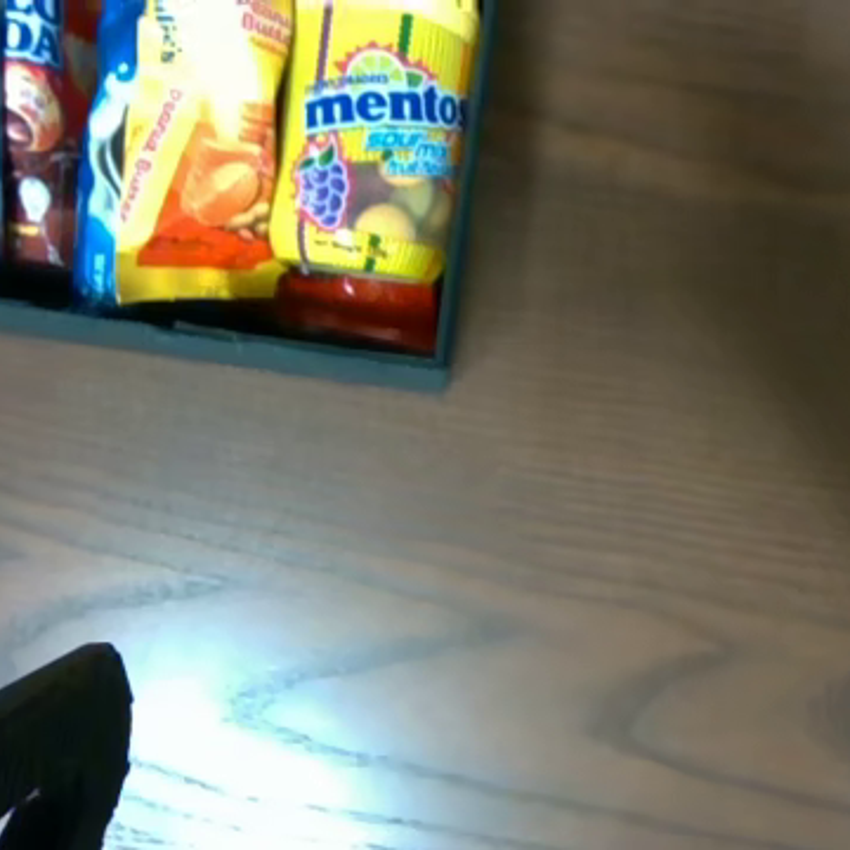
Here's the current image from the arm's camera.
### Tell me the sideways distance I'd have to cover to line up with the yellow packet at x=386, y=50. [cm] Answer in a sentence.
The arm's lateral step to align the jaws with the yellow packet at x=386, y=50 is 3.0 centimetres to the left.

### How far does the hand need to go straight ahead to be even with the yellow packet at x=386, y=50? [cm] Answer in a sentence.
The gripper's remaining advance to be level with the yellow packet at x=386, y=50 is 16.5 centimetres.

